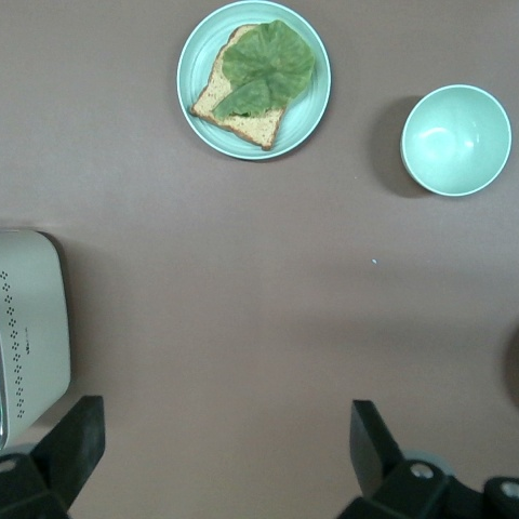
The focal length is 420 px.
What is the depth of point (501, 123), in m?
0.536
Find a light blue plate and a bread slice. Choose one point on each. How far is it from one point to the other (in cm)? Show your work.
Light blue plate: at (209, 38), depth ≈ 54.9 cm
Bread slice: at (258, 130), depth ≈ 54.7 cm
Offset in the image plane ≈ 13.9 cm
Depth offset = 54.9 - 54.7 = 0.2 cm
Straight-line distance = √(offset in the image plane² + depth offset²) = √(13.9² + 0.2²) = 13.9 cm
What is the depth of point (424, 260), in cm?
58.6
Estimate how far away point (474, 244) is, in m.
0.583
